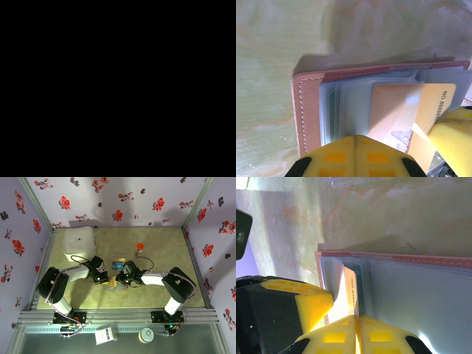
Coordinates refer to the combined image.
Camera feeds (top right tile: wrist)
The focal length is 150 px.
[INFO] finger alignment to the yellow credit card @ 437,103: 2.1 inches to the right, 0.7 inches up
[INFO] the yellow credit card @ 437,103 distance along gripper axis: 0.4 inches
